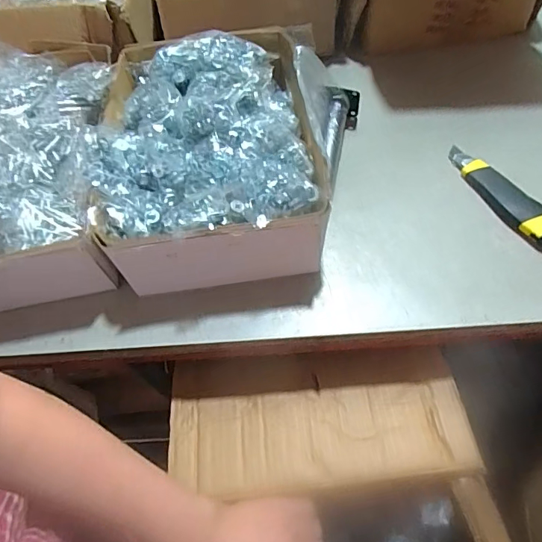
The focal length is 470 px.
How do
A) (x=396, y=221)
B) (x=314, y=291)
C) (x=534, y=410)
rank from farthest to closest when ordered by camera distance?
(x=534, y=410), (x=396, y=221), (x=314, y=291)

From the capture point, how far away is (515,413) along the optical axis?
745mm

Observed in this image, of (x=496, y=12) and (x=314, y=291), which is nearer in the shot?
(x=314, y=291)

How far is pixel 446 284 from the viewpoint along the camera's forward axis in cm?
50.5

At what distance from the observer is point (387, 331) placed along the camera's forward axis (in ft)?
1.569

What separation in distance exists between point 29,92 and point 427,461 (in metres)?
0.588

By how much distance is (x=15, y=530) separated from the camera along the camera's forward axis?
0.262m

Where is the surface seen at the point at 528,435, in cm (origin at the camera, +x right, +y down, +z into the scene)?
(39.4, 24.6, 73.6)

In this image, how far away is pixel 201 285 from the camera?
1.672ft

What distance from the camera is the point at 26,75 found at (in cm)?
53.1

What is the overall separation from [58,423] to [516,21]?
0.724 meters

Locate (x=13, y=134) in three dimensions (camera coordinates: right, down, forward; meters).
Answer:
(-0.274, -0.149, 0.488)

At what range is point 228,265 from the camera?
1.560 feet

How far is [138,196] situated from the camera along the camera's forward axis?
46.4 centimetres

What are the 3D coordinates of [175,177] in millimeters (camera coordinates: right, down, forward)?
(-95, -97, 462)

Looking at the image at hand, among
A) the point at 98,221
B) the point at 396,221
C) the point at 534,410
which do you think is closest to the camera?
the point at 98,221

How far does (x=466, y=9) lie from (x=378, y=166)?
246mm

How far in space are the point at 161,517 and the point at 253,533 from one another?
0.090m

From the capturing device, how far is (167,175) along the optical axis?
463mm

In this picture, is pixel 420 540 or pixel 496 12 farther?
pixel 496 12

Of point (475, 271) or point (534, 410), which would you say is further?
point (534, 410)

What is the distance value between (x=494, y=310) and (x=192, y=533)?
1.165 feet

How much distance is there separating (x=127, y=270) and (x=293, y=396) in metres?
0.232
